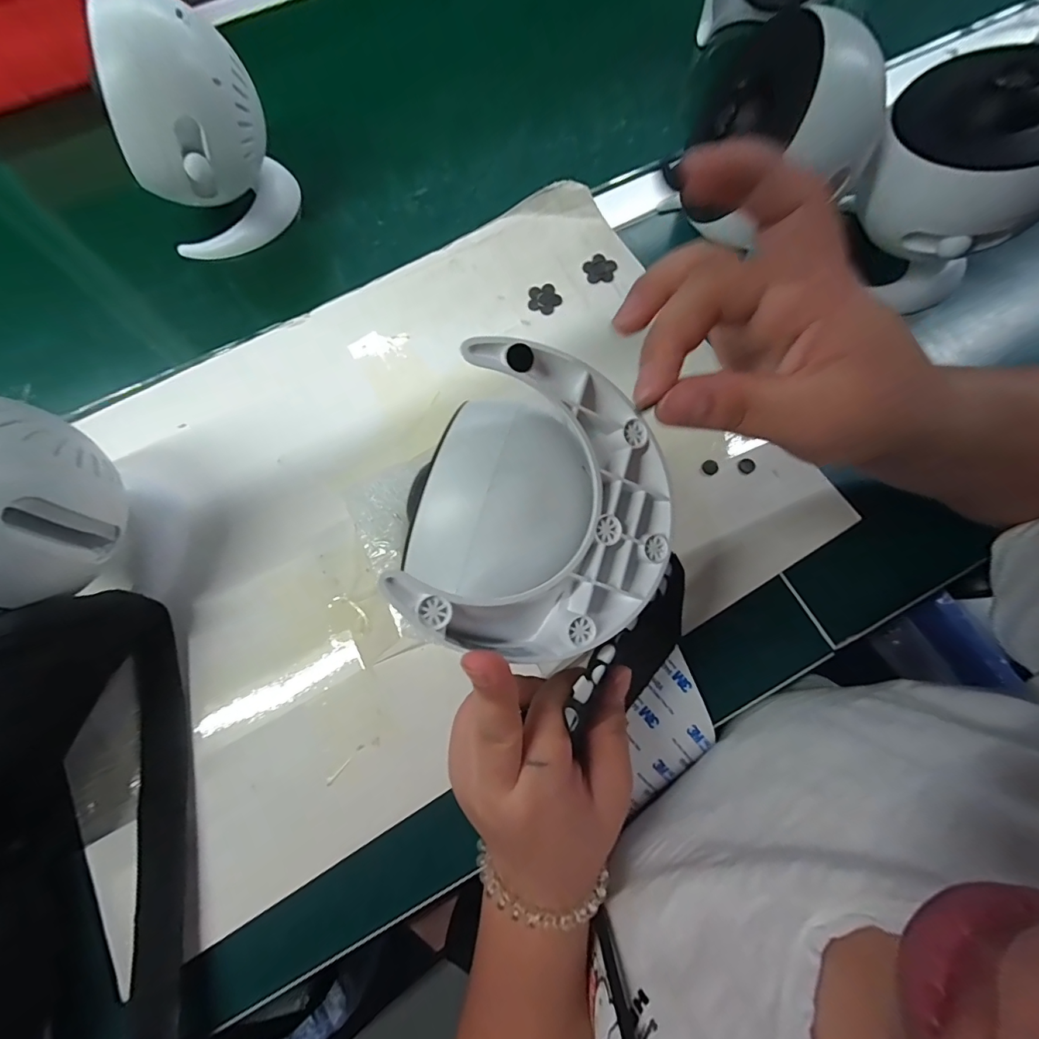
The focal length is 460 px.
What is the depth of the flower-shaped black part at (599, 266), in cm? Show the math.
Edges: (582, 268), (617, 268)
Real size ≈ 2.8 cm
Apparent size = 617 - 582 = 35 px
Distance from the camera = focal length × real size / apparent size = 460 × 2.8 / 35 = 36.8 cm
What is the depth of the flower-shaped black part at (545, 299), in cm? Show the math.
Edges: (528, 300), (562, 299)
Real size ≈ 2.7 cm
Apparent size = √((562 - 528)² + (300 - 299)²) = 34 px
Distance from the camera = focal length × real size / apparent size = 460 × 2.7 / 34 = 36.5 cm
